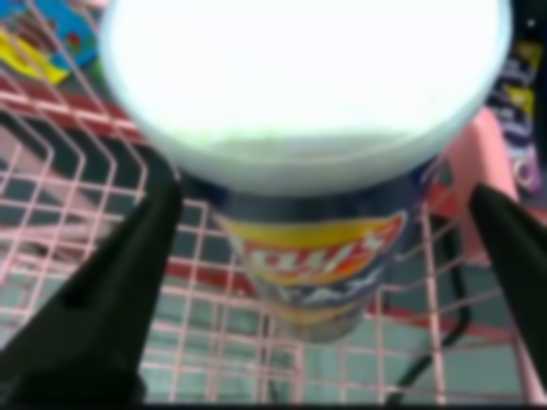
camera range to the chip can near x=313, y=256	8.0 cm
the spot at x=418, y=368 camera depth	79.9 cm
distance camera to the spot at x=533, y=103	47.3 cm
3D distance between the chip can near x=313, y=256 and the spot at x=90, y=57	41.9 cm
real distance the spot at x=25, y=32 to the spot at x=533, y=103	60.1 cm
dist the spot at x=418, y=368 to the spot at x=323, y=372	21.5 cm
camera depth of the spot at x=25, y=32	39.5 cm
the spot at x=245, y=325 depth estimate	84.6 cm
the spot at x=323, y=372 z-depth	81.4 cm
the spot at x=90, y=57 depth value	40.8 cm
